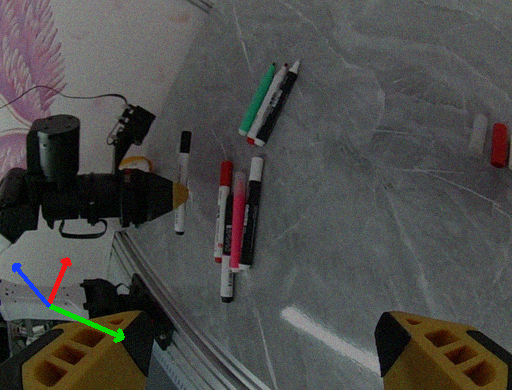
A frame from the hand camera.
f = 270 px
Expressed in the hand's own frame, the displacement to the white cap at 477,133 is 19.3 centimetres to the right, 5.4 centimetres up and 12.7 centimetres forward.
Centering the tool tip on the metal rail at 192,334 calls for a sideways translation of 11.7 centimetres to the left.
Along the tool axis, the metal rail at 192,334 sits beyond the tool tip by 18.6 centimetres.
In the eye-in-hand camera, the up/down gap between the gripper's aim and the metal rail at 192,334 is 29.3 centimetres down.
